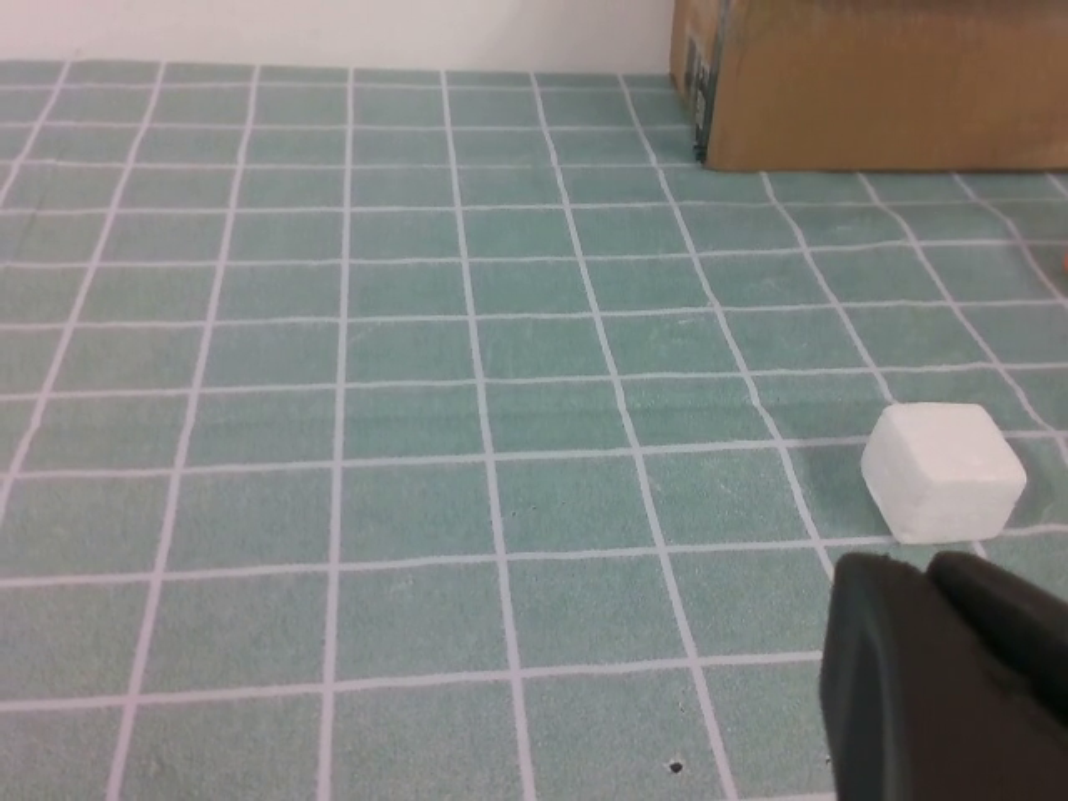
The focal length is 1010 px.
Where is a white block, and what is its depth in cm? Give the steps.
Pixel: (943, 473)
Endpoints: (940, 402), (947, 542)
Size in pixels = sqrt((947 - 940)^2 + (542 - 402)^2) = 140 px
Real size ≈ 4.3 cm
Depth = focal length * real size / size in pixels = 1010 * 4.3 / 140 = 31.0 cm
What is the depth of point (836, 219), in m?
0.437
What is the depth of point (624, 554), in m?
0.296
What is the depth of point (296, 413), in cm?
33.8
